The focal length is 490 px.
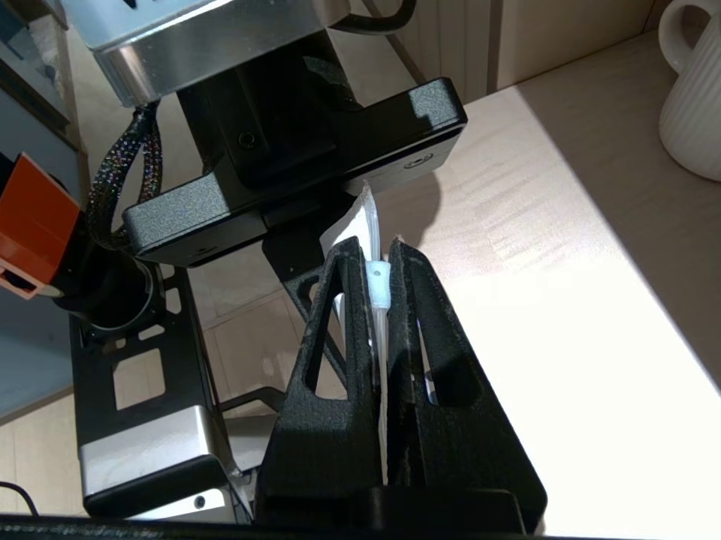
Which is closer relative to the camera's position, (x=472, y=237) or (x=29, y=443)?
(x=472, y=237)

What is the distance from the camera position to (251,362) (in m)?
1.150

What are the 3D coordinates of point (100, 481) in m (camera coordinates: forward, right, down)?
(0.462, -0.258, 0.209)

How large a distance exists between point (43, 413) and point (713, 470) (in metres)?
1.397

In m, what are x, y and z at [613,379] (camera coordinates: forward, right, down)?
(0.301, 0.154, 0.067)

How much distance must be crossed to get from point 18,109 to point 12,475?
3.277 feet

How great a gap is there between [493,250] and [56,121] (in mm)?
1644

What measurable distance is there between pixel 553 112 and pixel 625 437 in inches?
9.43

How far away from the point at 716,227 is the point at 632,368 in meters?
0.113

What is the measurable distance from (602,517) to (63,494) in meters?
1.247

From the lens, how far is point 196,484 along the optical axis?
46.4 cm

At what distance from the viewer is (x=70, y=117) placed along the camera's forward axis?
5.202 ft

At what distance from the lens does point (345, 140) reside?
168 mm

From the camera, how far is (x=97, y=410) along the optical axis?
0.499 metres

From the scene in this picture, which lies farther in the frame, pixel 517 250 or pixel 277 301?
pixel 277 301

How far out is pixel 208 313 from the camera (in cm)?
124.3

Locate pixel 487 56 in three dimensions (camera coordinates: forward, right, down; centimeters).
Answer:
(38.4, 9.9, -16.8)

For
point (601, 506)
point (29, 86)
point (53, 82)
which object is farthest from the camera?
point (53, 82)

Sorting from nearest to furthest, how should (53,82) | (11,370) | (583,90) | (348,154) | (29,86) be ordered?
(348,154)
(583,90)
(11,370)
(29,86)
(53,82)

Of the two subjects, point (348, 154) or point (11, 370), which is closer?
point (348, 154)

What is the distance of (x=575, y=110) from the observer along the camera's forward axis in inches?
14.95

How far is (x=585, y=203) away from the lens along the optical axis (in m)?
0.349

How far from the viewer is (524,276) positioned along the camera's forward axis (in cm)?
33.7
